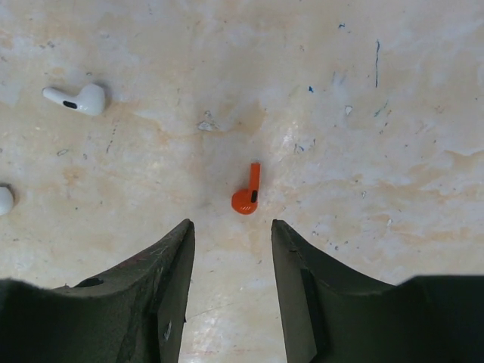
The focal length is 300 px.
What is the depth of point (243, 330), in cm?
23.0
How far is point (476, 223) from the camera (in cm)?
20.6
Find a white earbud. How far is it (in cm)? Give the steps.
Location: (88, 102)
Opposite edges: (50, 99), (104, 99)
Apparent size = 104 - 50 = 54 px
Real size ≈ 2.8 cm
Depth = focal length × real size / apparent size = 300 × 2.8 / 54 = 15.6 cm
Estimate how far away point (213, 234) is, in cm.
19.8
